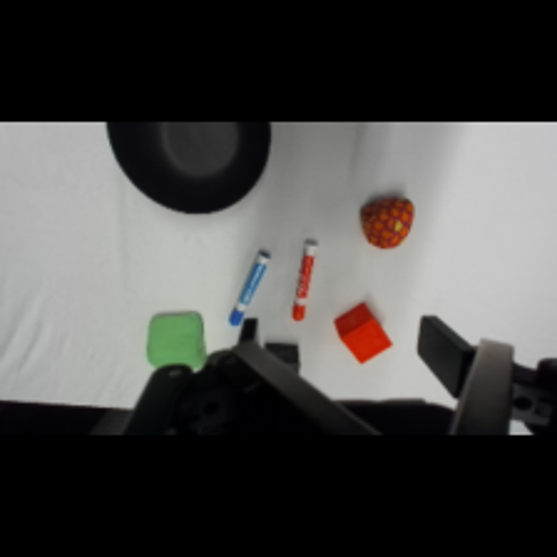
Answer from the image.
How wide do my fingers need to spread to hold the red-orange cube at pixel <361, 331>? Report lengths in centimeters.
About 6.1 centimeters.
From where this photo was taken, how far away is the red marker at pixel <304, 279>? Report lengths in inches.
About 17.1 inches.
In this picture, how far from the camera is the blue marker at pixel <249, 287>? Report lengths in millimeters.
About 438 millimeters.
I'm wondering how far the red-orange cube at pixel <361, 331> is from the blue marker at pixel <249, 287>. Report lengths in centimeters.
About 17.4 centimeters.
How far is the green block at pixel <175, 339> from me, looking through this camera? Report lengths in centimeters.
About 45.3 centimeters.
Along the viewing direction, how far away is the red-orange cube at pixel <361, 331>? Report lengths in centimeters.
About 43.3 centimeters.
